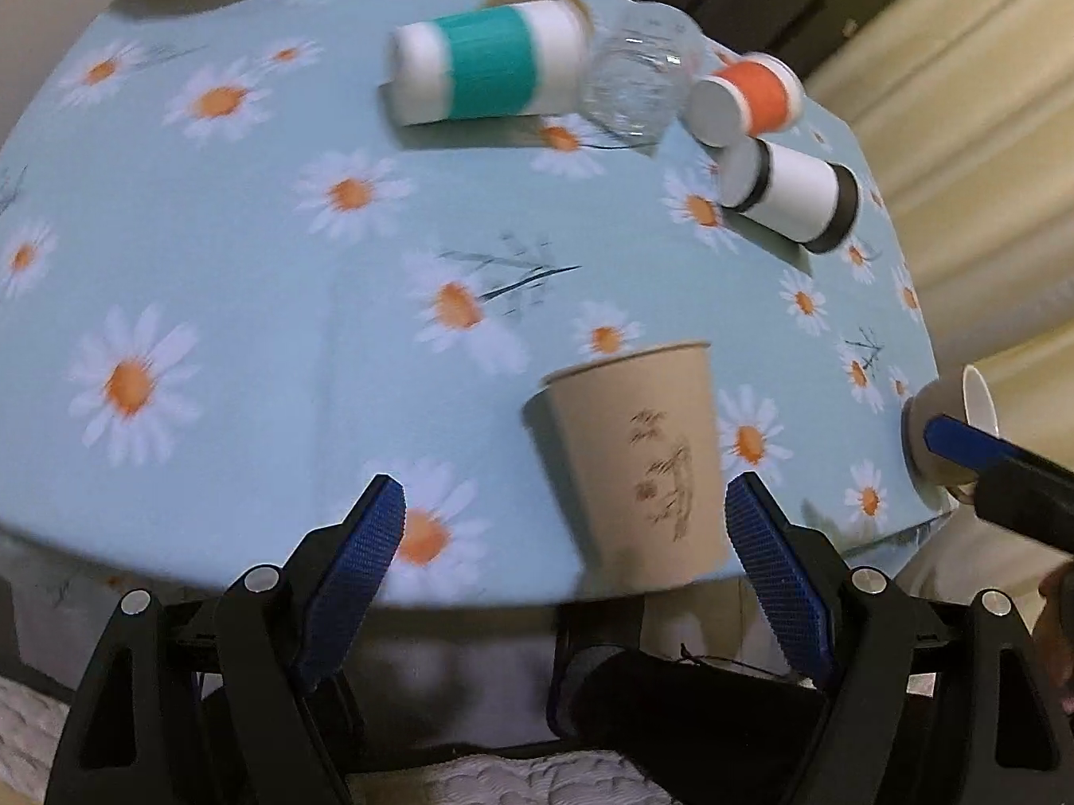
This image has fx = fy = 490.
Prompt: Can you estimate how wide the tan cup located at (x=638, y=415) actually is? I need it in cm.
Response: 5.8 centimeters.

